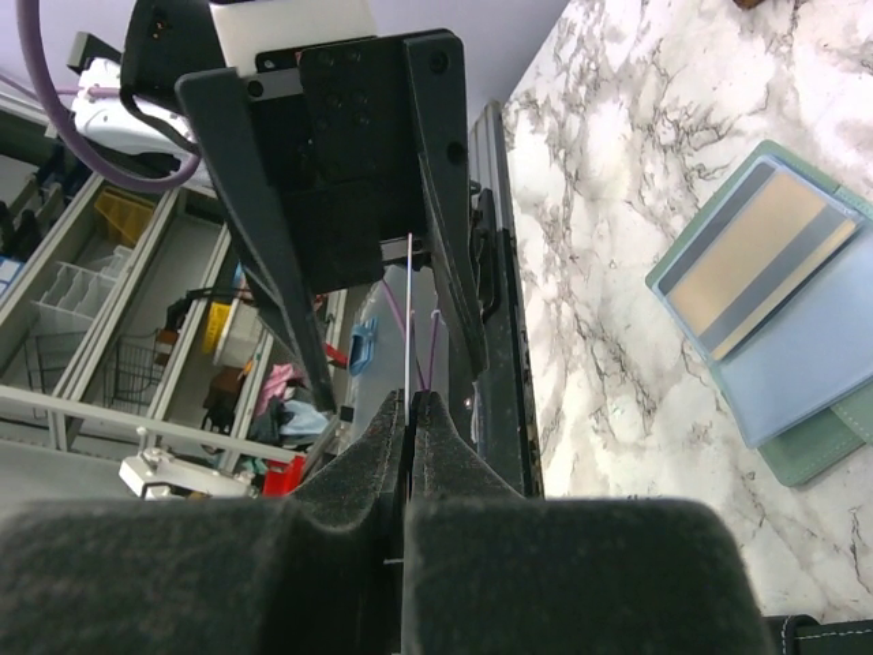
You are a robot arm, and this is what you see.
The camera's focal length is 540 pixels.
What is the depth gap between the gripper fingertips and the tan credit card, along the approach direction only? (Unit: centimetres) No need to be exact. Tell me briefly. Approximately 12 cm.
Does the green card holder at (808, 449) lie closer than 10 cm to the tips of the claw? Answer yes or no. no
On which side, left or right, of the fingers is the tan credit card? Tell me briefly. Right.
